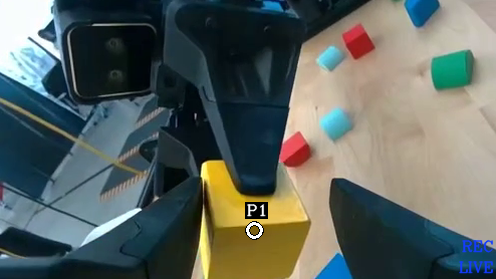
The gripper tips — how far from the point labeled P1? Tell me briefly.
The separation between the fingertips and the point labeled P1 measures 0.7 inches.

